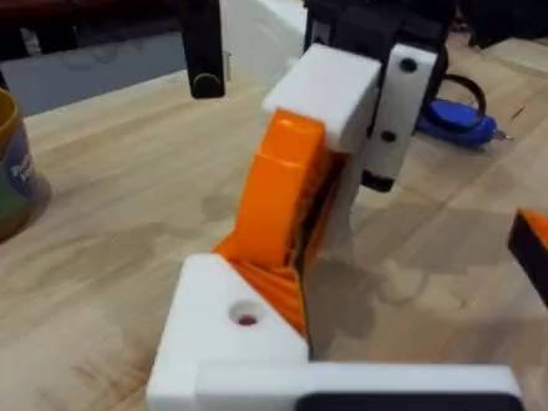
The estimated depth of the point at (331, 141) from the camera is 16 centimetres.
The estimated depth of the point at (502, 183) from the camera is 49 centimetres.
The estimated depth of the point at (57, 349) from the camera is 33 centimetres.
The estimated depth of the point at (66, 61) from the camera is 143 centimetres.
